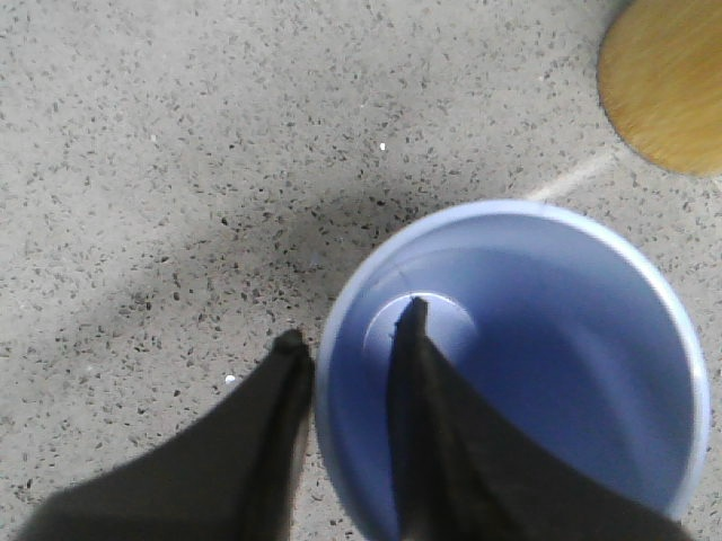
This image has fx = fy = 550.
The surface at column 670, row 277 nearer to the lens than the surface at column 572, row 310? No.
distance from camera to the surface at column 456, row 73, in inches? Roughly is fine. About 9 inches.
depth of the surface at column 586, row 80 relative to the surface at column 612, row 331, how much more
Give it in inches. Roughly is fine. About 4 inches.
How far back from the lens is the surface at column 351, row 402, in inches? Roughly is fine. About 6 inches.
